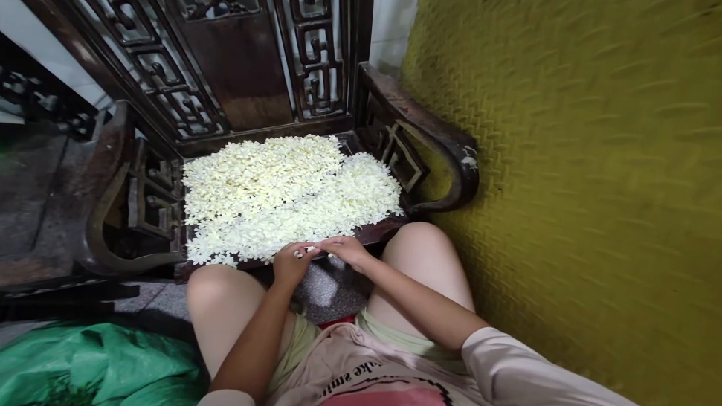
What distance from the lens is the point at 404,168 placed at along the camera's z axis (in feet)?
1.931

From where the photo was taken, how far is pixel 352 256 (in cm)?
41.2

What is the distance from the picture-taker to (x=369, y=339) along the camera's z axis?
1.189 ft

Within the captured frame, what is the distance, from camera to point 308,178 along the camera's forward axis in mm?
628

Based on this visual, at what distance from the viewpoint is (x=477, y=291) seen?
1.608ft

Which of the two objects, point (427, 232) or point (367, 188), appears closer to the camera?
point (427, 232)

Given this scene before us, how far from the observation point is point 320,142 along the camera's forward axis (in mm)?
718

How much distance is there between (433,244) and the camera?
1.450 ft

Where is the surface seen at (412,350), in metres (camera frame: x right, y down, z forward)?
(0.078, 0.296, 0.345)

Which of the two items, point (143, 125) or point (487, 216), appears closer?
point (487, 216)

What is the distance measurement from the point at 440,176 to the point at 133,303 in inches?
44.59

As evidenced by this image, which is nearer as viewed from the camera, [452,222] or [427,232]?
[427,232]

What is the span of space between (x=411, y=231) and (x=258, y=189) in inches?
15.51

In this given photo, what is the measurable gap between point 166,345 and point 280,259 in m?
0.376

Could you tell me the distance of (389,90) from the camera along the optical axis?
1.838 feet

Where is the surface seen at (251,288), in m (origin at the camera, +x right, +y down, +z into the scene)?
(-0.194, 0.202, 0.373)

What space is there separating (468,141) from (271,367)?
53.8cm

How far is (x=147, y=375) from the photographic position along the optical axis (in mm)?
326

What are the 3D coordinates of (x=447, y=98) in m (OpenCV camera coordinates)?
(0.153, -0.253, 0.499)

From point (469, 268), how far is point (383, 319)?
0.744ft

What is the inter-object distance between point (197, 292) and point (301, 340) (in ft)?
0.664
